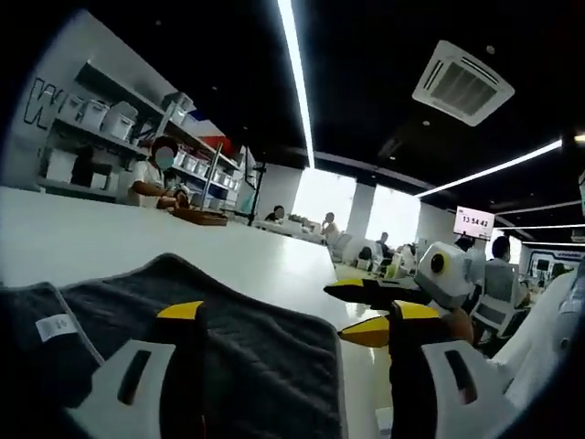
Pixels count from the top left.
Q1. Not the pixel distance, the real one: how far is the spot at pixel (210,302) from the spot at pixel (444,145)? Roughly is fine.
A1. 13 feet

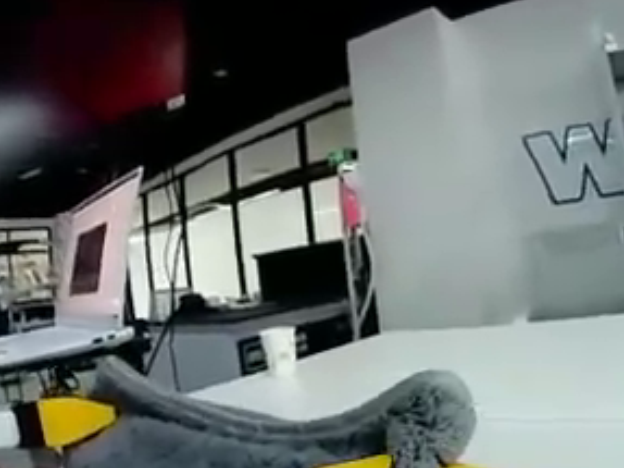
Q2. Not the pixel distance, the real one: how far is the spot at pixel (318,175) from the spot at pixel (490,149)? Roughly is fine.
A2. 6 feet

